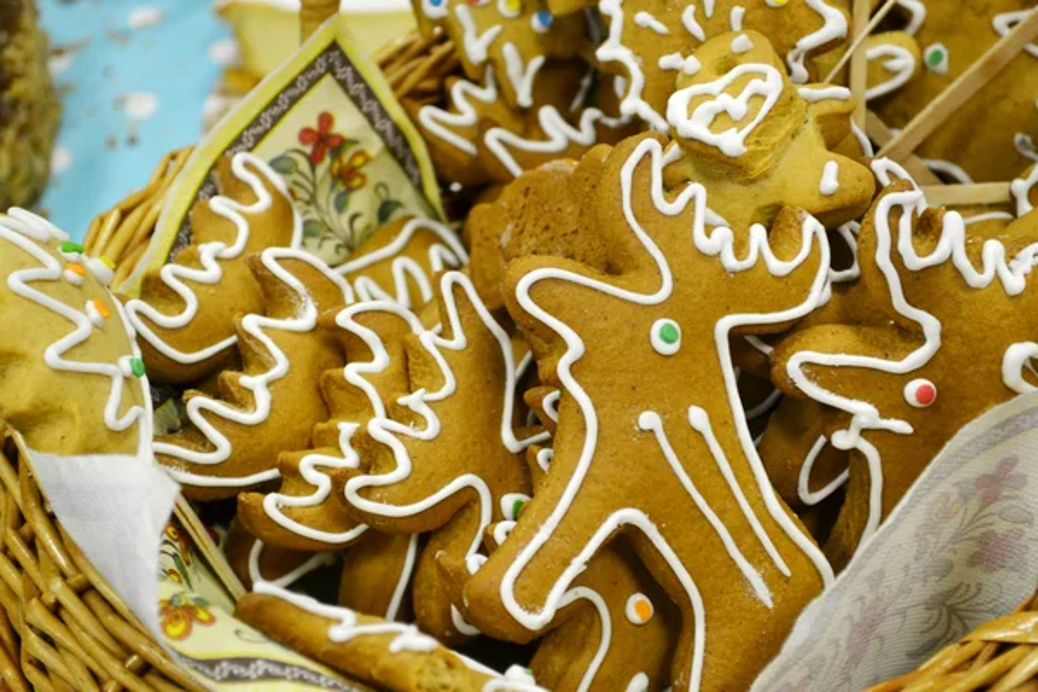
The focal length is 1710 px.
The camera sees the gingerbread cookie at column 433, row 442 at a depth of 14 inches.
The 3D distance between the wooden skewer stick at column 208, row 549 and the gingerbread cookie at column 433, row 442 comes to 2 inches.
